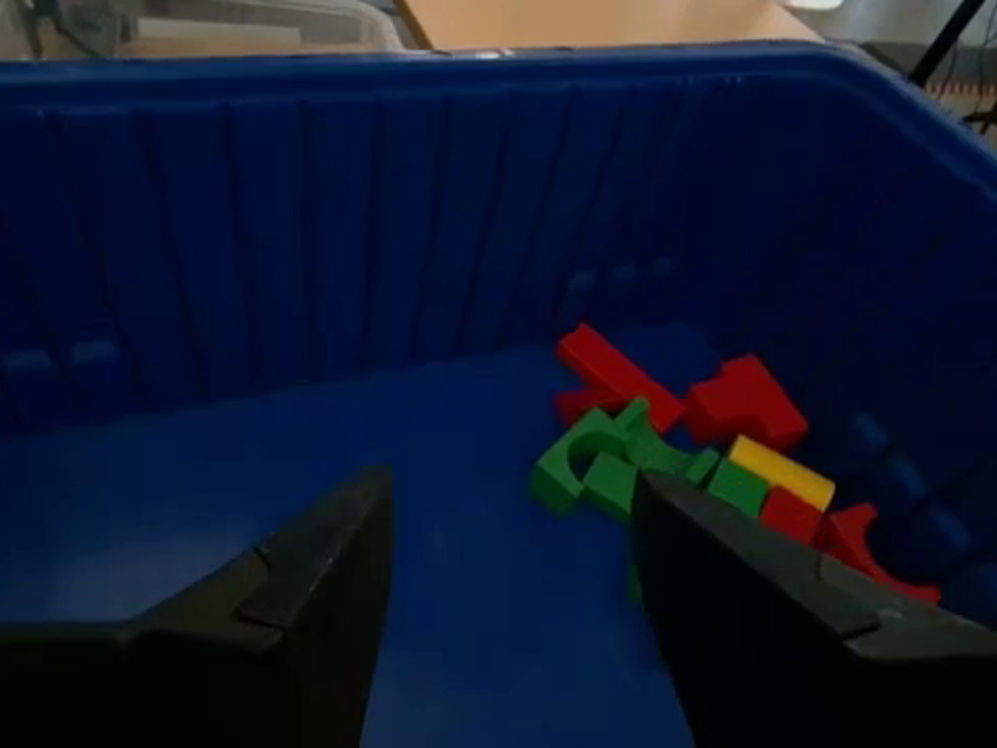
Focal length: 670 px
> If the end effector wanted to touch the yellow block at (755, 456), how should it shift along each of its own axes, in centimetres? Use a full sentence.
Using the gripper's own axes, the move from the fingertips to the yellow block at (755, 456) is 17.3 centimetres to the right, 13.1 centimetres down and 26.5 centimetres forward.
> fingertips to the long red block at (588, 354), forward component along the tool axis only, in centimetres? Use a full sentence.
The along-axis distance from the fingertips to the long red block at (588, 354) works out to 33.2 centimetres.
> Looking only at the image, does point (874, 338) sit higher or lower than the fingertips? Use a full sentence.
Point (874, 338) is higher in the image.
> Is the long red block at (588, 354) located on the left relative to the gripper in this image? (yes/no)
No.
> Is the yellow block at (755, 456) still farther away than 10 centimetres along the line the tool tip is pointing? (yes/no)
Yes.
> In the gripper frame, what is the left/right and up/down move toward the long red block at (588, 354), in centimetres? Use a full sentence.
Aligning the claw with the long red block at (588, 354) in gripper coordinates takes 8.2 centimetres to the right and 8.9 centimetres down.
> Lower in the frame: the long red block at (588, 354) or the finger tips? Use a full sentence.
In the frame, the finger tips appear lower than the long red block at (588, 354).
